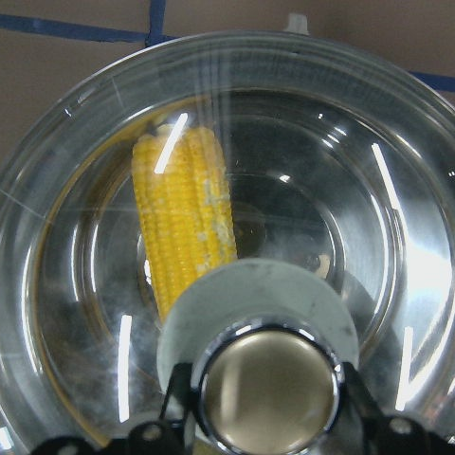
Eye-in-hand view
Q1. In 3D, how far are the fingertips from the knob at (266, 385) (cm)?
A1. 2.6 centimetres.

